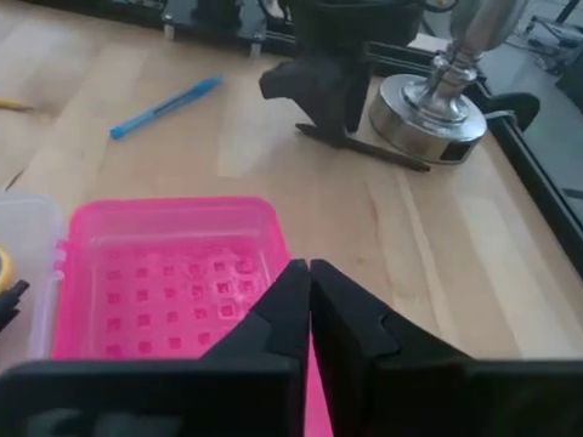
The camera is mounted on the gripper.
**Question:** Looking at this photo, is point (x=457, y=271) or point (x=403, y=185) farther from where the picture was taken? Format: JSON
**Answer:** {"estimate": "point (x=403, y=185)"}

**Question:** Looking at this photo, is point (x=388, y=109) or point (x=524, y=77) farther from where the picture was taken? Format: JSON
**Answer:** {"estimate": "point (x=524, y=77)"}

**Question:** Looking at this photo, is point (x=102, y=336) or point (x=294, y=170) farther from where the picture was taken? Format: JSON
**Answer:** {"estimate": "point (x=294, y=170)"}

